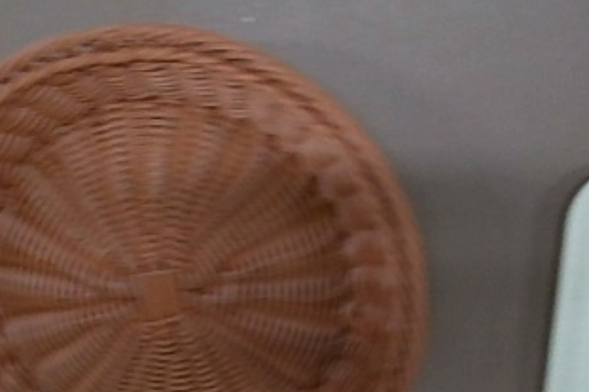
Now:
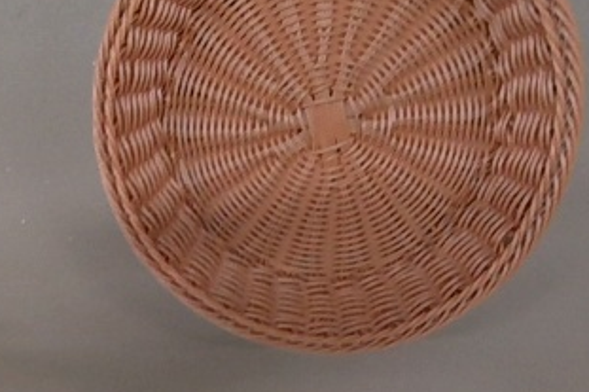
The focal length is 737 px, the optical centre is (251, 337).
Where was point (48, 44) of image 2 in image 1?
out of view
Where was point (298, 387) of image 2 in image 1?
out of view
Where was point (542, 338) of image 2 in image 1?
out of view
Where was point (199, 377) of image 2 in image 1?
out of view
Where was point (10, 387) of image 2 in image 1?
out of view
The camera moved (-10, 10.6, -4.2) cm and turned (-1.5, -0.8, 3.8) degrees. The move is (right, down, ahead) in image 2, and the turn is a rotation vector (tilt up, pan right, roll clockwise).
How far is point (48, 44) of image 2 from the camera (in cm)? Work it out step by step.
In image 1: out of view, so can't triangulate
Depth by eye ≈ 49.0 cm
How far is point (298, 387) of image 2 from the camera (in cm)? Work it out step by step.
In image 1: out of view, so can't triangulate
Depth by eye ≈ 57.3 cm
